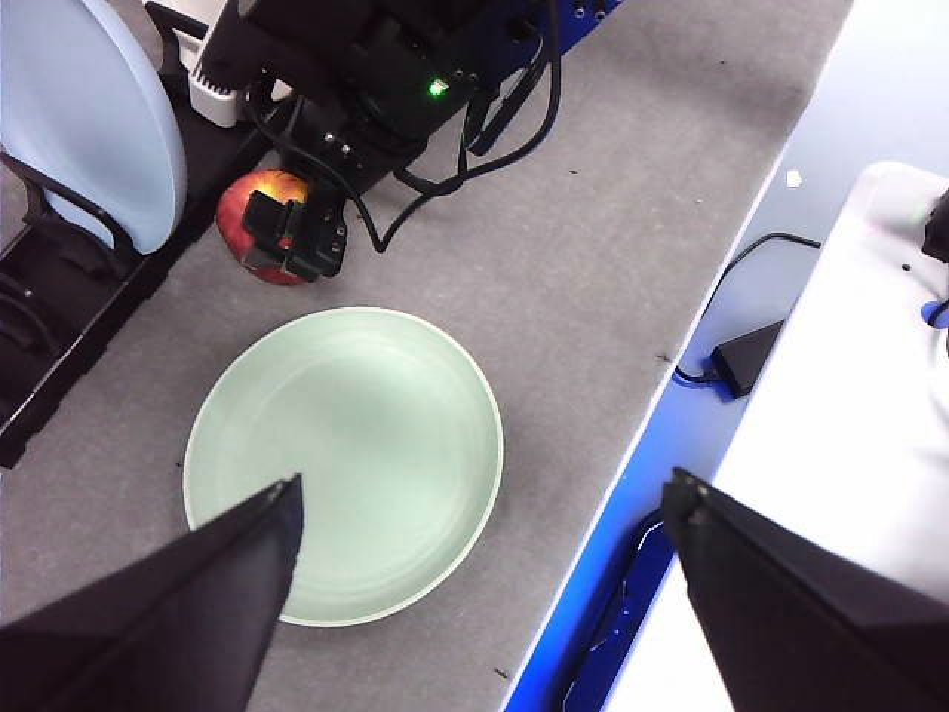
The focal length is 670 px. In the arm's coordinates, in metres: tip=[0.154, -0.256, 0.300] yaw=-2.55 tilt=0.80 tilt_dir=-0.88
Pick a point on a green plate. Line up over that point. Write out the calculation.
Green plate: at (361, 399)
Going straight down, the gripper lands at: (539, 612)
Error right in the image ≈ -0.114 m
Error up in the image ≈ 0.135 m
Image right, in the arm's axes = (cos(yaw), sin(yaw)) = (cos(-2.55), sin(-2.55)) = (-0.830, -0.558)
Image up, in the arm's axes = (-sin(yaw), cos(yaw)) = (0.558, -0.830)
Move = error right · image right + error up · image up = -0.114 · (-0.830, -0.558) + 0.135 · (0.558, -0.830) = (0.170, -0.048) m
New position = tip + move = (0.154, -0.256) + (0.170, -0.048) = (0.324, -0.304) m
Distance to move = √(0.170² + (-0.048)²) = 0.177 m
Already lined up (within 0.02 m)? 0.177 ≥ 0.02, so no
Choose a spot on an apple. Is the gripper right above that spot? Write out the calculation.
Apple: at (285, 186)
Going straight down, the gripper lands at: (539, 612)
Error right in the image ≈ -0.155 m
Error up in the image ≈ 0.263 m
Image right, in the arm's axes = (cos(yaw), sin(yaw)) = (cos(-2.55), sin(-2.55)) = (-0.830, -0.558)
Image up, in the arm's axes = (-sin(yaw), cos(yaw)) = (0.558, -0.830)
Move = error right · image right + error up · image up = -0.155 · (-0.830, -0.558) + 0.263 · (0.558, -0.830) = (0.275, -0.132) m
New position = tip + move = (0.154, -0.256) + (0.275, -0.132) = (0.429, -0.388) m
Distance to move = √(0.275² + (-0.132)²) = 0.305 m
Lined up (within 0.02 m)? 0.305 ≥ 0.02, so no
